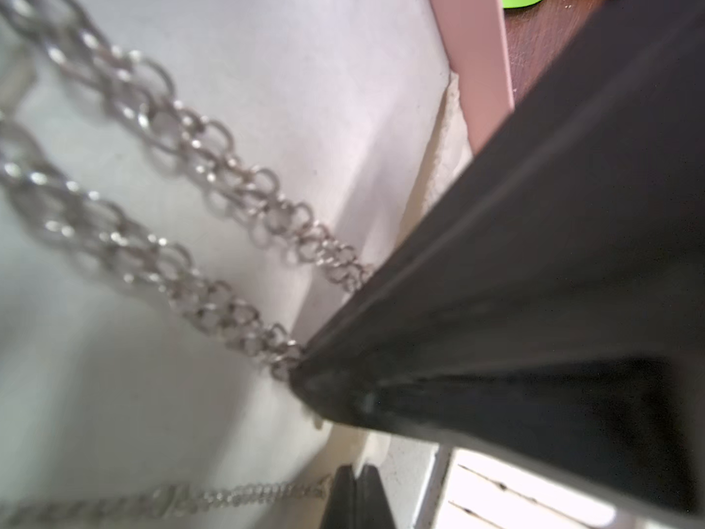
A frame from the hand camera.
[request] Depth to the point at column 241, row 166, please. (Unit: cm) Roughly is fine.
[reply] 7 cm.
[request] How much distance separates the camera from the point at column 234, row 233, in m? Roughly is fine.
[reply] 0.07 m.
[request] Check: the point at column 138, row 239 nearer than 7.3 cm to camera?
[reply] Yep.
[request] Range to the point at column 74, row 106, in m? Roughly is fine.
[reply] 0.05 m.
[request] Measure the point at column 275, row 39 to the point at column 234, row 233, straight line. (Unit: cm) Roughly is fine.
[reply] 4 cm.
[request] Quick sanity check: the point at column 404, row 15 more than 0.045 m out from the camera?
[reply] Yep.
